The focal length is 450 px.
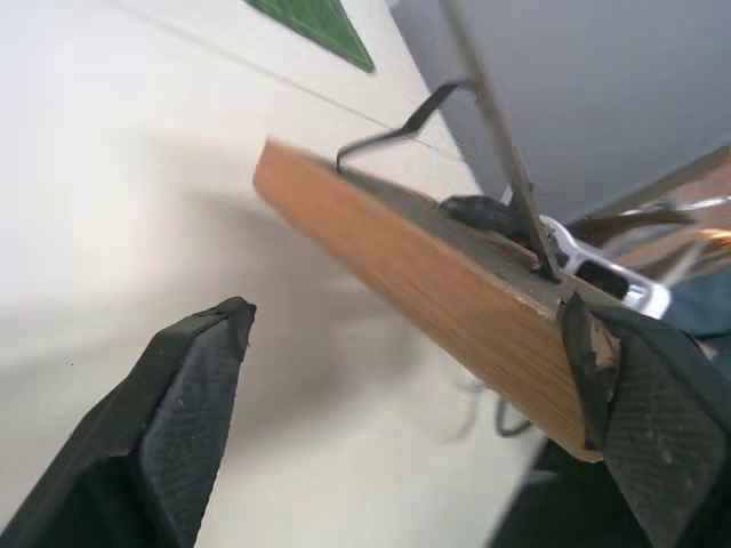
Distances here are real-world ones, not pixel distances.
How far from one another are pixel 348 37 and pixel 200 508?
1.827ft

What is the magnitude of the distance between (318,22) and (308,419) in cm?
41.2

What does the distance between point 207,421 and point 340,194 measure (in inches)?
3.59

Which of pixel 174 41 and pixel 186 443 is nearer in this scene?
pixel 186 443

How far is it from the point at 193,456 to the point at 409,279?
2.98 inches

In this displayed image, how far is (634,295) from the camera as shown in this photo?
232 mm

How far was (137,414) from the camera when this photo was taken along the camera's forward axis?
0.200ft

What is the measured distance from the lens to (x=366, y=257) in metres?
0.141

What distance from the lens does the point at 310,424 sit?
0.739 ft

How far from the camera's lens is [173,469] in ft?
0.210

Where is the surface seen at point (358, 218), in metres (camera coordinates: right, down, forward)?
(-0.002, -0.018, 0.143)

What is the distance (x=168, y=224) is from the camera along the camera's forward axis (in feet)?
0.662

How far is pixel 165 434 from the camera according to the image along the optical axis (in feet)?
0.206

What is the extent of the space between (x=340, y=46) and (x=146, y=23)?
0.933 ft

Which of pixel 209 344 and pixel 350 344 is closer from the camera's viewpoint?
pixel 209 344

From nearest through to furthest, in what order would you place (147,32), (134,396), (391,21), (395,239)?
(134,396) → (395,239) → (147,32) → (391,21)

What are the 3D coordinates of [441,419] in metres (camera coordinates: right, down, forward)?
(0.055, 0.105, 0.327)

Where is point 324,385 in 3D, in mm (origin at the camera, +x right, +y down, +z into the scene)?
(-22, 60, 245)

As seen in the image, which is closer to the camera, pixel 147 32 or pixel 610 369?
pixel 610 369

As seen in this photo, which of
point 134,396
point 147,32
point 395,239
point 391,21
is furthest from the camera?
point 391,21

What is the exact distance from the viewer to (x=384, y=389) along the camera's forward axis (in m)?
0.287

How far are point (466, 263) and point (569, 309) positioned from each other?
31 millimetres

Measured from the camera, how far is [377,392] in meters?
0.280
